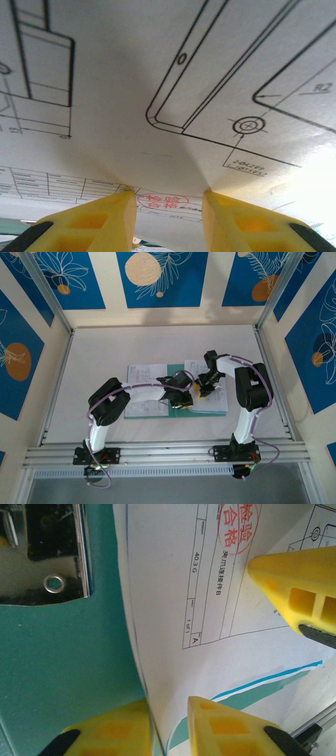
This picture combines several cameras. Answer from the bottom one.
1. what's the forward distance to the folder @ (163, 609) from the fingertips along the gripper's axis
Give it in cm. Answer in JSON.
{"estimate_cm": 1.3}
